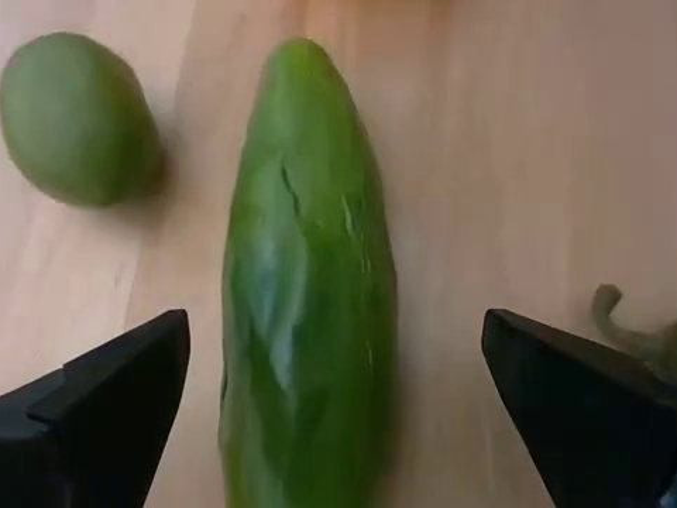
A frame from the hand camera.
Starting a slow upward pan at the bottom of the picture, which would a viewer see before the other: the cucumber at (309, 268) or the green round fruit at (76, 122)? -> The cucumber.
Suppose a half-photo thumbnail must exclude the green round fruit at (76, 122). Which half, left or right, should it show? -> Right.
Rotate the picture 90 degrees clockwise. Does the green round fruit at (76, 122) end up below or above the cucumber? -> Above.
